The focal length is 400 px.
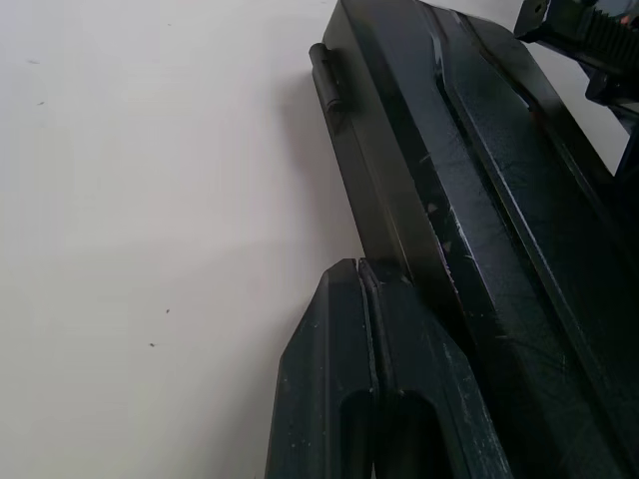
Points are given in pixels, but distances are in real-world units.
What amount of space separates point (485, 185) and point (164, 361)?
8.2cm

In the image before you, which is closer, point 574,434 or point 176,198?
point 574,434

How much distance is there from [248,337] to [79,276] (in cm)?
4.1

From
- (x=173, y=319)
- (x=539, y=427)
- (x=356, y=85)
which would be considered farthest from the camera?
(x=356, y=85)

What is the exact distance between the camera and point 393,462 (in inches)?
2.37

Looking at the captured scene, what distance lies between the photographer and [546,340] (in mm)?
72

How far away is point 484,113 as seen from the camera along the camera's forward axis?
10.8 centimetres

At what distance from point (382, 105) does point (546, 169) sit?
0.047m

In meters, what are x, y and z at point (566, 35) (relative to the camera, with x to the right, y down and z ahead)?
(0.082, -0.068, 0.128)

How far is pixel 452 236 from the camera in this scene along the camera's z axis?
0.262 ft

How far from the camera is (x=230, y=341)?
0.297 ft

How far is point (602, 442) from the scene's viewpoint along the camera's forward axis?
6.6 centimetres

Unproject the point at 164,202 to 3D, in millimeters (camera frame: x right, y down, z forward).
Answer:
(-41, -10, 102)

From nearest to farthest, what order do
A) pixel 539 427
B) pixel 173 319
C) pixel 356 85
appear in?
pixel 539 427 < pixel 173 319 < pixel 356 85

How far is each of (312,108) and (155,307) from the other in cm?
8.7

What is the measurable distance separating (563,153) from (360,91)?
6.3cm

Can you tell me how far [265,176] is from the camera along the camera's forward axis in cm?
11.7

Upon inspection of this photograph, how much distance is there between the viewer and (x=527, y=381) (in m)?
0.067

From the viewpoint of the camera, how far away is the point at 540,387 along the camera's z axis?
0.067 metres

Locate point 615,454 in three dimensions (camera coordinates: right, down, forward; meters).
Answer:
(0.050, 0.036, 0.065)

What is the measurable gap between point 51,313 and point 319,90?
0.098m

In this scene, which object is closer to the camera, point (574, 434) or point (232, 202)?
point (574, 434)
